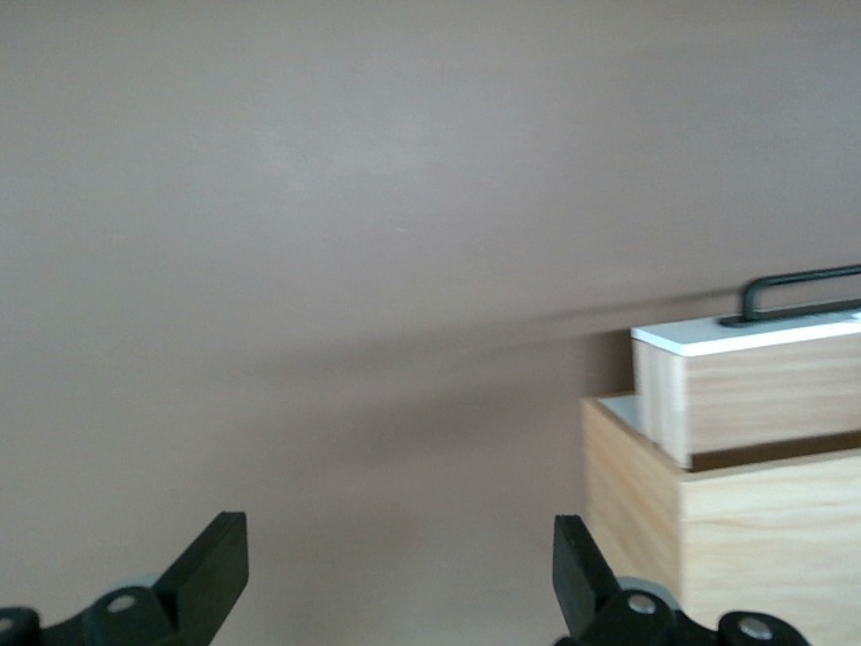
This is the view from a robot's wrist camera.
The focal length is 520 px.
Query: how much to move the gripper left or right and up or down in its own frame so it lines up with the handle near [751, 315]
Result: right: 26.5 cm, up: 5.0 cm
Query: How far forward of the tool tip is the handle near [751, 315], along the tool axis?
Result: about 25.8 cm
